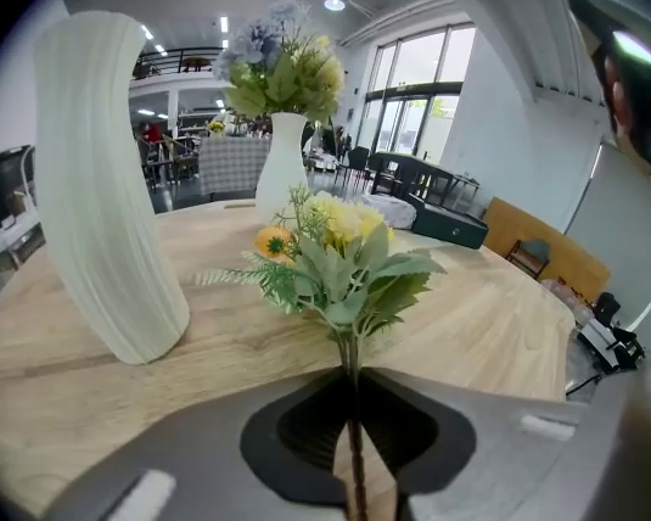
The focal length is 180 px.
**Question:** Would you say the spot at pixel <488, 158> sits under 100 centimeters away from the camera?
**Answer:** No

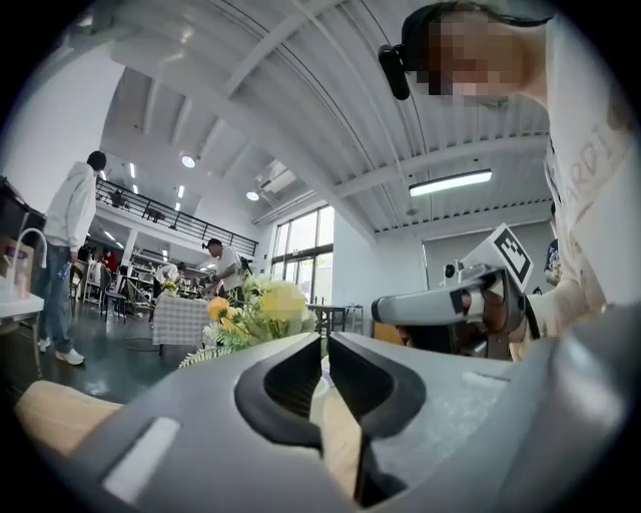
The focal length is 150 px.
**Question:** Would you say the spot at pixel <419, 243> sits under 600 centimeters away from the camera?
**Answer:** Yes

